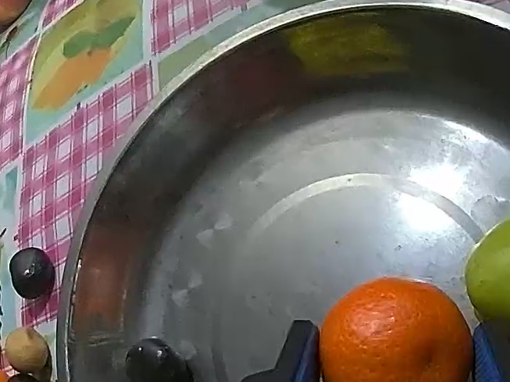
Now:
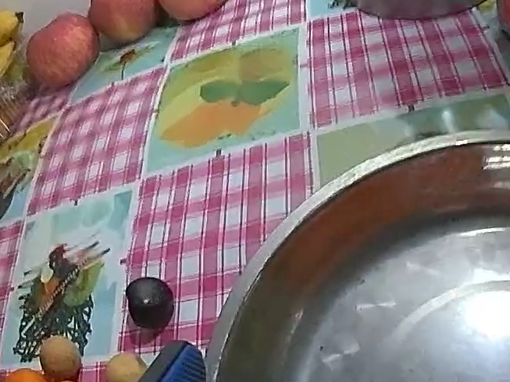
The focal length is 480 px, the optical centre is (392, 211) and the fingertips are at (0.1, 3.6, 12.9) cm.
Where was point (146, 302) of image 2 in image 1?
[27, 273]
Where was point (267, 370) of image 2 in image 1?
[120, 320]
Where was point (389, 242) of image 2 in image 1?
[219, 158]
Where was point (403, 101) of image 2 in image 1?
[236, 3]
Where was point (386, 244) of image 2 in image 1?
[217, 162]
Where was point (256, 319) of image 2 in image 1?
[97, 270]
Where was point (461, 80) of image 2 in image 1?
out of view
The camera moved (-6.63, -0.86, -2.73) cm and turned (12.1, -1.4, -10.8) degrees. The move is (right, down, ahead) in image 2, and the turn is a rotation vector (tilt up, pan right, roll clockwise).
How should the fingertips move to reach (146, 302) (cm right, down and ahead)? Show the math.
Match in image 1: (27, 273)
Lens distortion: too large to triangulate
Depth by eye ≈ 21.7 cm
Right of the camera ≈ -12.4 cm
Down from the camera ≈ 4.6 cm
From the fingertips = (right, down, depth) − fingertips = (-12.4, 4.6, 21.7) − (0.1, 3.6, 12.9) = (-12.5, 1.0, 8.8) cm
Between the fingers? no
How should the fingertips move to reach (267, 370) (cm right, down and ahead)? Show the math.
Match in image 1: (120, 320)
Lens distortion: too large to triangulate
Depth by eye ≈ 19.3 cm
Right of the camera ≈ -5.3 cm
Down from the camera ≈ 6.8 cm
From the fingertips = (right, down, depth) − fingertips = (-5.3, 6.8, 19.3) − (0.1, 3.6, 12.9) = (-5.4, 3.2, 6.4) cm
Between the fingers? no
